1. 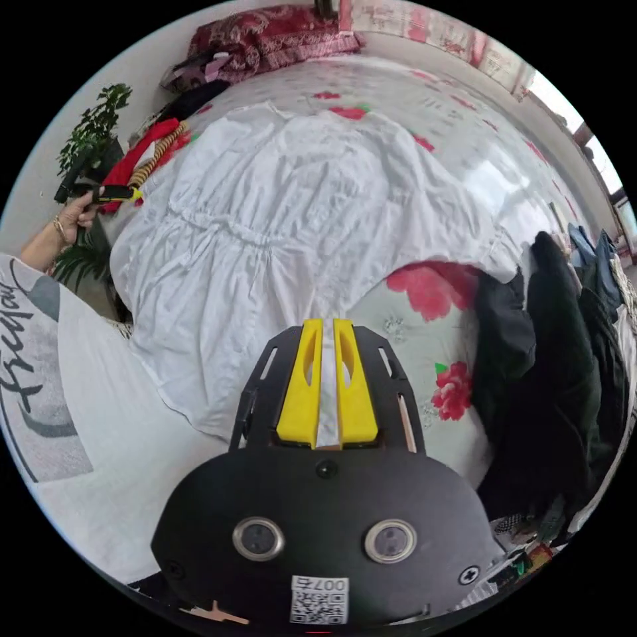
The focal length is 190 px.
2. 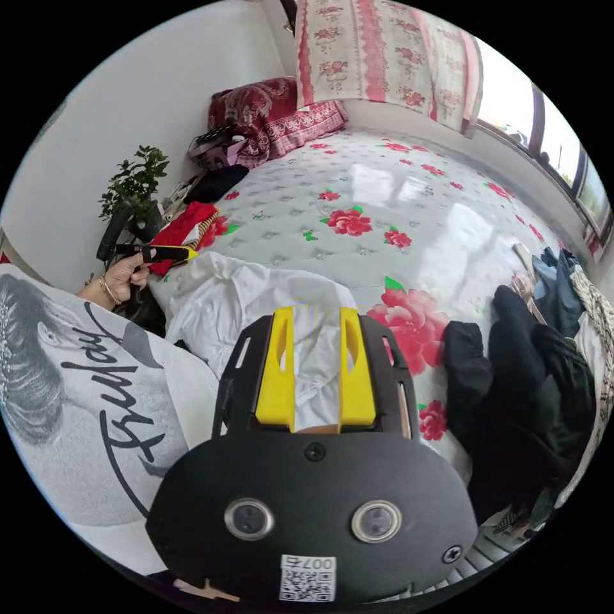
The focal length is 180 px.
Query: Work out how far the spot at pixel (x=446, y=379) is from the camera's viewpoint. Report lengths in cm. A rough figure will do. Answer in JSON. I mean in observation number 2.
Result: {"estimate_cm": 33}
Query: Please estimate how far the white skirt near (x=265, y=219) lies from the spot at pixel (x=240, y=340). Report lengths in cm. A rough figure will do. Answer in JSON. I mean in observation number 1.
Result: {"estimate_cm": 20}
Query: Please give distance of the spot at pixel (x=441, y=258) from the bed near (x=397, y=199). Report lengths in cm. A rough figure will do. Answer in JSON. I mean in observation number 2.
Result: {"estimate_cm": 35}
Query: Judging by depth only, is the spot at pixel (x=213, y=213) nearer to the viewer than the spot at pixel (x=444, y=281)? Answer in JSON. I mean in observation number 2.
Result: {"estimate": false}
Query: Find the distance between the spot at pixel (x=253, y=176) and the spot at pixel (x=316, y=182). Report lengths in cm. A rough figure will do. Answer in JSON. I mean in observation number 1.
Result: {"estimate_cm": 13}
